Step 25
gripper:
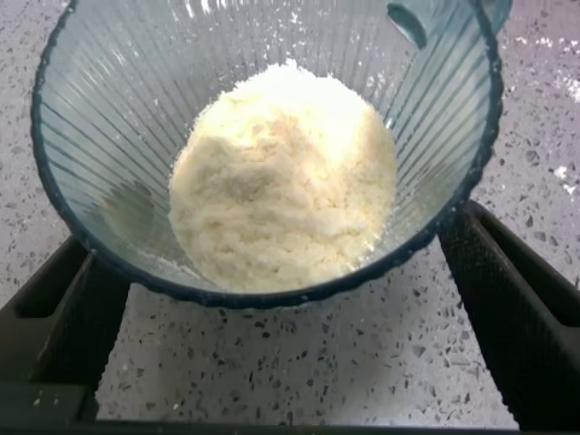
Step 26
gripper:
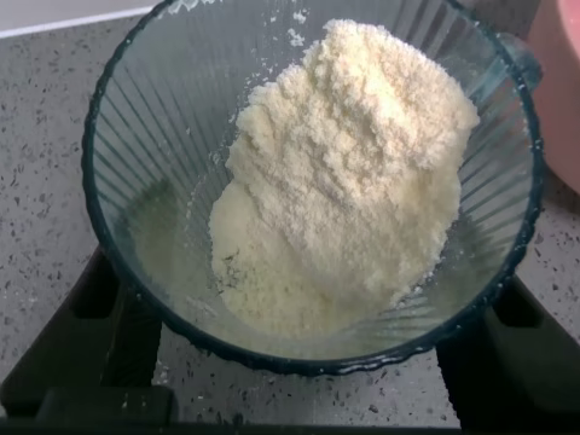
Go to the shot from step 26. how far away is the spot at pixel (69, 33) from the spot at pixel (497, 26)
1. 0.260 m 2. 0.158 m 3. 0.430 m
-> 1.
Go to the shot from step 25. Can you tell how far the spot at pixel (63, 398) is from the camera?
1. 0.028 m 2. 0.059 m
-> 2.
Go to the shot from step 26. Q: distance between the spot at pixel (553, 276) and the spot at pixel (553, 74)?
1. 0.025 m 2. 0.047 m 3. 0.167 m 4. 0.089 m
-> 4.
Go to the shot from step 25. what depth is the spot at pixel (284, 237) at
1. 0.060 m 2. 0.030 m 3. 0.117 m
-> 3.
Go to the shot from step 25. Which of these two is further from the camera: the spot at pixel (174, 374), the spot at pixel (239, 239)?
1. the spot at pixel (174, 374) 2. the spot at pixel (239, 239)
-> 1.
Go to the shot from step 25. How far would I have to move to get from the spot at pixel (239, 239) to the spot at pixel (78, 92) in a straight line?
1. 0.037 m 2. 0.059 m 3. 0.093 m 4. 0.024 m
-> 2.
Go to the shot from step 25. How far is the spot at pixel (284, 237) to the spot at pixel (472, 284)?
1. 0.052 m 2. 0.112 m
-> 1.
